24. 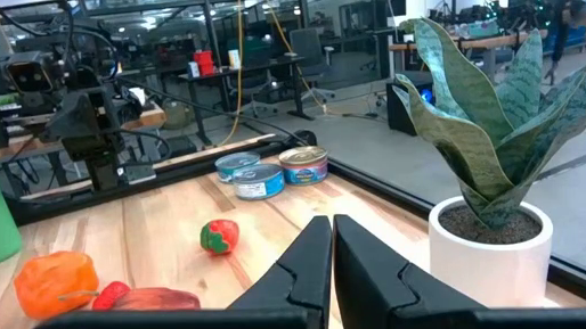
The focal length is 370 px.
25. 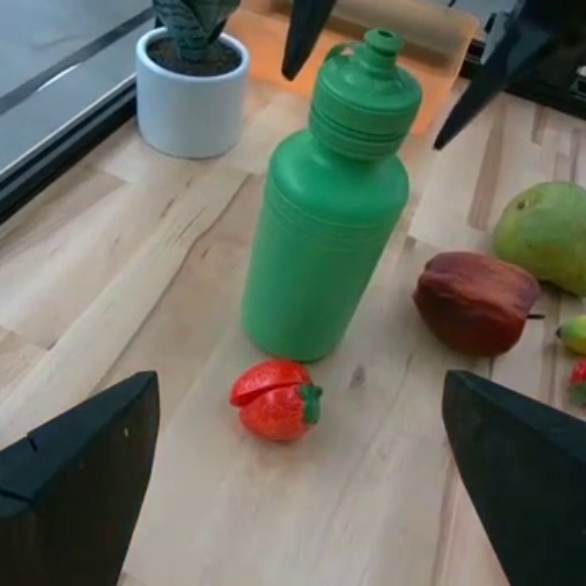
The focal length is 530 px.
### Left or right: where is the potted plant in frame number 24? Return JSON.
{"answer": "right"}

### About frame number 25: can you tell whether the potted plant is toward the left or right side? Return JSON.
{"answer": "left"}

